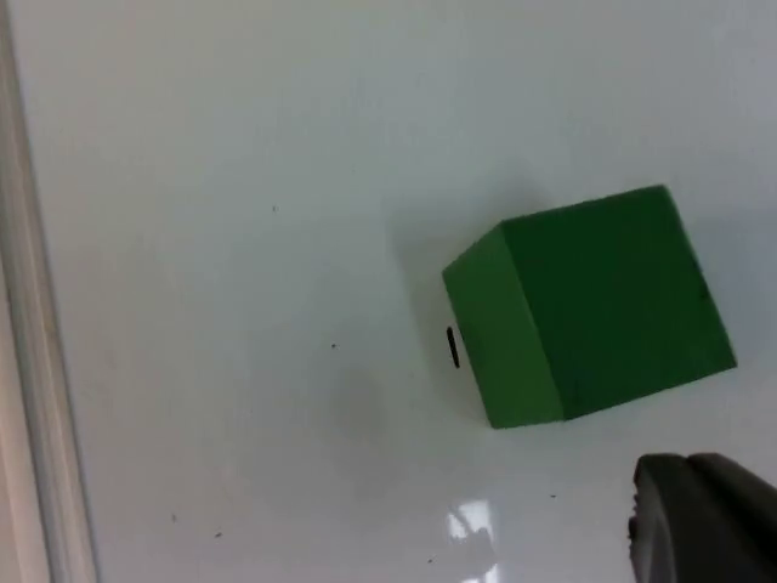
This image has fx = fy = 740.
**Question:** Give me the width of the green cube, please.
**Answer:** Somewhere near 6.8 centimeters.

